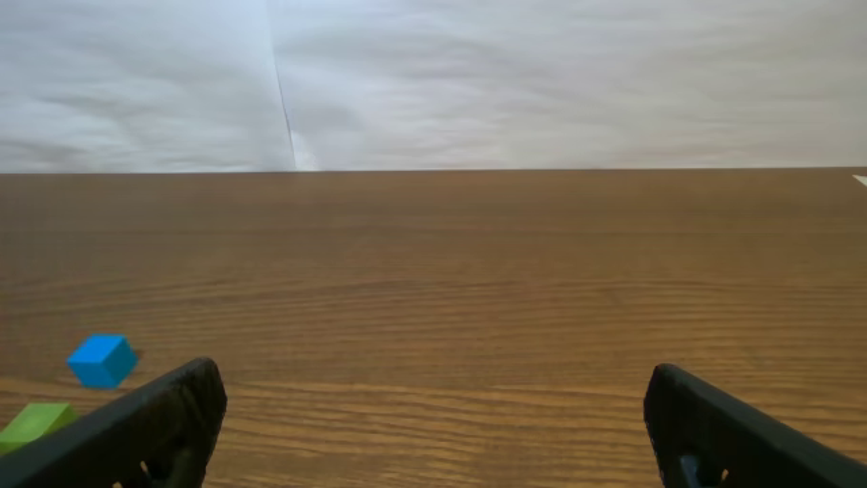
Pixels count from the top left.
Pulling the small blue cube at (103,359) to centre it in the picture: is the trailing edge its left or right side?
Left
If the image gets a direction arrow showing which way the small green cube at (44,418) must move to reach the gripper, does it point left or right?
Right
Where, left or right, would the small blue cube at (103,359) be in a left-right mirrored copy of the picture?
Right
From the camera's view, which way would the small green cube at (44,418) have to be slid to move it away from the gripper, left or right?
Left
